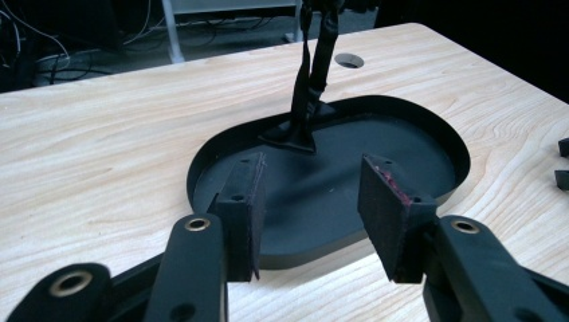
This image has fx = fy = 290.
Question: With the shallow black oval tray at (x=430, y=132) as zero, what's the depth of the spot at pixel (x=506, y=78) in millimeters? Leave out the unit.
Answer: 125

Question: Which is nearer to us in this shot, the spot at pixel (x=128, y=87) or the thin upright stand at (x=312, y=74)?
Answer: thin upright stand at (x=312, y=74)

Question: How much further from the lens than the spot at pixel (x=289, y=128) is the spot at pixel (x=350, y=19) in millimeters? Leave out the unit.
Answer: 2006

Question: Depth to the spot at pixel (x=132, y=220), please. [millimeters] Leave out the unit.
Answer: 256

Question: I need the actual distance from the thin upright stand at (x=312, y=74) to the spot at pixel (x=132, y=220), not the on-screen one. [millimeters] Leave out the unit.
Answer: 206

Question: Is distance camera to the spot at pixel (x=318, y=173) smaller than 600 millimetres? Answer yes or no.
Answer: Yes.

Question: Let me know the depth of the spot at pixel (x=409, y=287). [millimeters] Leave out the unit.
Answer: 238

